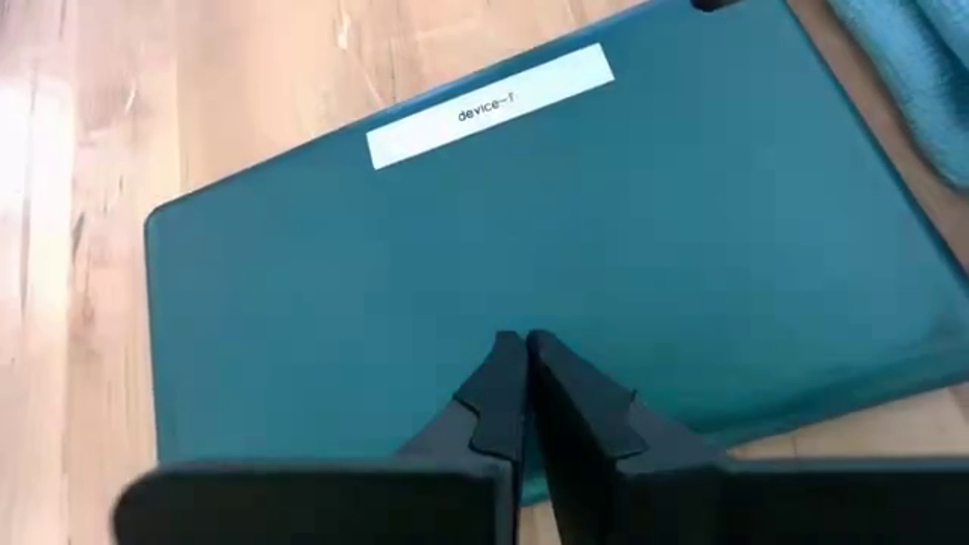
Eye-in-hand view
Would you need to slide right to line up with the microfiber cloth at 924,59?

yep

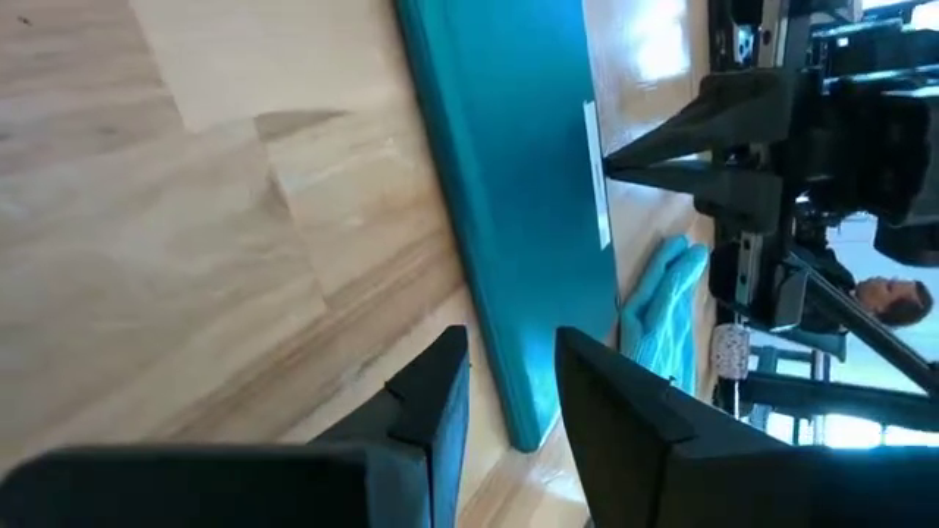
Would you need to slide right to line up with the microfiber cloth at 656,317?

yep

